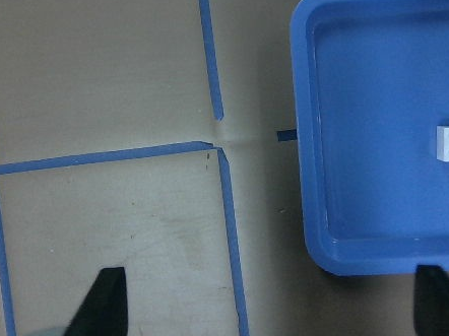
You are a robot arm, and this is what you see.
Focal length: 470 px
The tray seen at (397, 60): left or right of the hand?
right

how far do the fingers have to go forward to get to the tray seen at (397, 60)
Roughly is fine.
12 in

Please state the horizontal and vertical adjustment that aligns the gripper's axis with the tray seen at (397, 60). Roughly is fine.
right by 6 in / up by 3 in

